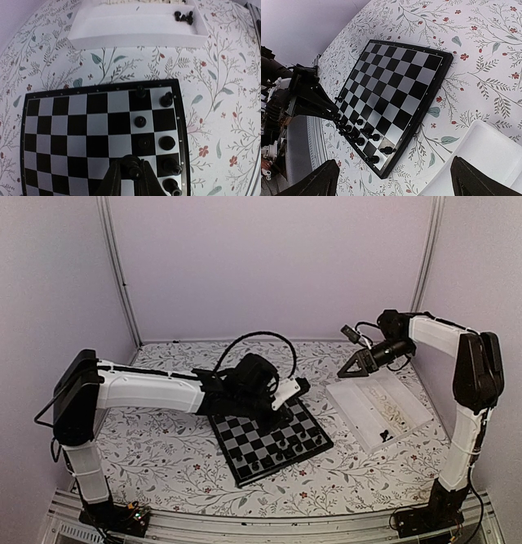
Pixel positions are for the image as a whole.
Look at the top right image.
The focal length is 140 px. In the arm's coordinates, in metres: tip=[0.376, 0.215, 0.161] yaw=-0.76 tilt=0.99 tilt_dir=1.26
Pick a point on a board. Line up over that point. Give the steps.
Board: at (395, 77)
Spot straight below the gripper: (444, 156)
Error right in the picture ≈ -0.080 m
Error up in the picture ≈ 0.171 m
Picture right, in the arm's axes = (cos(yaw), sin(yaw)) = (cos(-0.76), sin(-0.76)) = (0.725, -0.689)
Picture up, in the arm's axes = (-sin(yaw), cos(yaw)) = (0.689, 0.725)
Move = error right * picture right + error up * picture up = -0.080 * (0.725, -0.689) + 0.171 * (0.689, 0.725) = (0.060, 0.179) m
Goal = tip + move = (0.376, 0.215) + (0.060, 0.179) = (0.436, 0.394) m
Distance to move = sqrt(0.060^2 + 0.179^2) = 0.189 m
Lined up before moving (within 0.02 m)? 0.189 >= 0.02, so no
